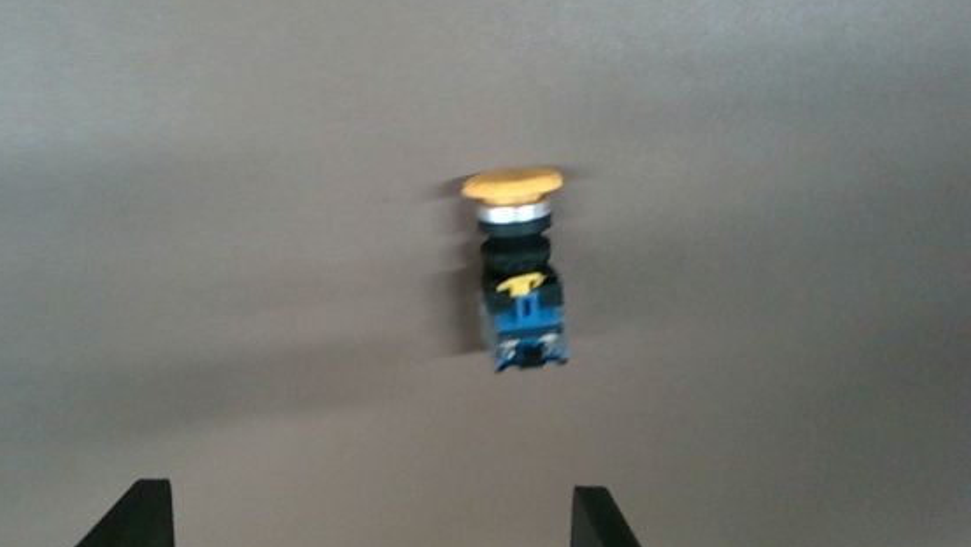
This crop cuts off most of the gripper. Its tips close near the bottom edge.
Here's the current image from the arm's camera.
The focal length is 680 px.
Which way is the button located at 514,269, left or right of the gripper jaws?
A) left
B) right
B
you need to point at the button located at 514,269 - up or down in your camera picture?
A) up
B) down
A
